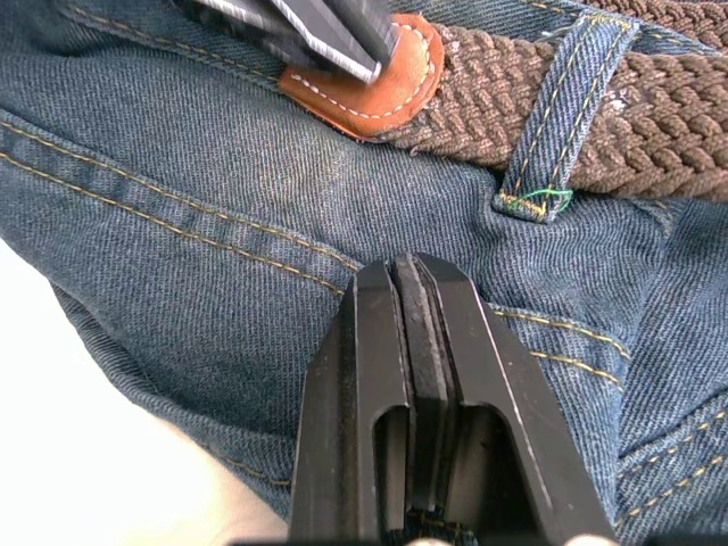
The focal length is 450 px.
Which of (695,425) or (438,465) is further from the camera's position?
(695,425)

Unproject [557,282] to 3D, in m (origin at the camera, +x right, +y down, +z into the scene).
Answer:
(0.042, 0.003, 0.094)

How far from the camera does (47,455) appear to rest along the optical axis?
0.100 meters

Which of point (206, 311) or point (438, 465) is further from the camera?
point (206, 311)

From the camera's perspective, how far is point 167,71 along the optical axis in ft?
0.379

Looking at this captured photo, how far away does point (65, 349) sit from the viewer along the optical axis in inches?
4.18

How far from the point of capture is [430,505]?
0.067 metres

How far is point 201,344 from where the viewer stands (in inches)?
3.76

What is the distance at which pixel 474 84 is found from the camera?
0.105 meters

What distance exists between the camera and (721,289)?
0.326 feet

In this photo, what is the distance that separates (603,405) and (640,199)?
4.9 centimetres

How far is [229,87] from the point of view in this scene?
0.379 feet

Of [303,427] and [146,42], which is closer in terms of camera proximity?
[303,427]

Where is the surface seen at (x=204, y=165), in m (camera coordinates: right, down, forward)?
(-0.038, -0.025, 0.107)

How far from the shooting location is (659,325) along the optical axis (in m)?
0.095

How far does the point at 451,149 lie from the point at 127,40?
89 mm

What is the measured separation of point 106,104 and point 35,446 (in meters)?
0.084

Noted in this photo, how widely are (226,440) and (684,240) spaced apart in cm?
11.3

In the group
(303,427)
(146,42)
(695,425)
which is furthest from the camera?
(146,42)

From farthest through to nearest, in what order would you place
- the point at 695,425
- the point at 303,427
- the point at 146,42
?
the point at 146,42 → the point at 695,425 → the point at 303,427

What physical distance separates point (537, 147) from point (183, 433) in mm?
100

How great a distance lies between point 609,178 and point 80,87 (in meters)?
0.129

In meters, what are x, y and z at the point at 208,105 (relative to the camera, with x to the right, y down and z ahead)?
(-0.039, -0.041, 0.113)
